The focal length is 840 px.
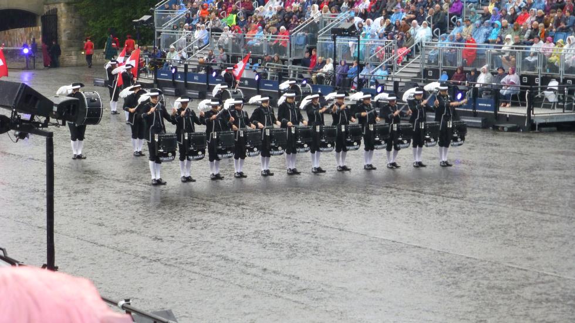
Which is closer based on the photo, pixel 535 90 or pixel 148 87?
pixel 535 90

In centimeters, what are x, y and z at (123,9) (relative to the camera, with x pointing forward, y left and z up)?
(4525, 884, 820)

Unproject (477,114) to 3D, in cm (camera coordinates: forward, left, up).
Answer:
(2484, -564, 139)

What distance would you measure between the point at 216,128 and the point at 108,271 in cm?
704

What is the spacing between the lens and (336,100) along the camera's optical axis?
18656 millimetres

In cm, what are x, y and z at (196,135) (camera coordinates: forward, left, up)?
(1672, 181, 53)

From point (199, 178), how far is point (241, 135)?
4.12 feet

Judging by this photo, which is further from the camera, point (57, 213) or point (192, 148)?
point (192, 148)

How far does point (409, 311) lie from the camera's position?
880 cm

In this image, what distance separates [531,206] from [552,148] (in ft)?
22.3

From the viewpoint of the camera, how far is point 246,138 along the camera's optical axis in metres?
17.2

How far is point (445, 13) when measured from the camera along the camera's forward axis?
2944 cm

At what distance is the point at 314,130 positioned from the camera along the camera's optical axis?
18.0 m

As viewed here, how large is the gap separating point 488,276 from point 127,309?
625 centimetres

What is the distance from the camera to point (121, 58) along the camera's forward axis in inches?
1187

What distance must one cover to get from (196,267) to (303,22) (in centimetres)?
2344

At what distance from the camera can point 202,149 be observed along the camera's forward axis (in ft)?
55.1

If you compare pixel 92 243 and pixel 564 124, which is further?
pixel 564 124

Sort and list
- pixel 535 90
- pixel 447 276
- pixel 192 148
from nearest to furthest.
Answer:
pixel 447 276 < pixel 192 148 < pixel 535 90

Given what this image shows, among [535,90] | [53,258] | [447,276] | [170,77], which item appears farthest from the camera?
[170,77]

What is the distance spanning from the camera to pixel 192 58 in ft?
118

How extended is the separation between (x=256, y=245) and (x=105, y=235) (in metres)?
2.36

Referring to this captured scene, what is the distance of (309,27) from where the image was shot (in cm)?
3291
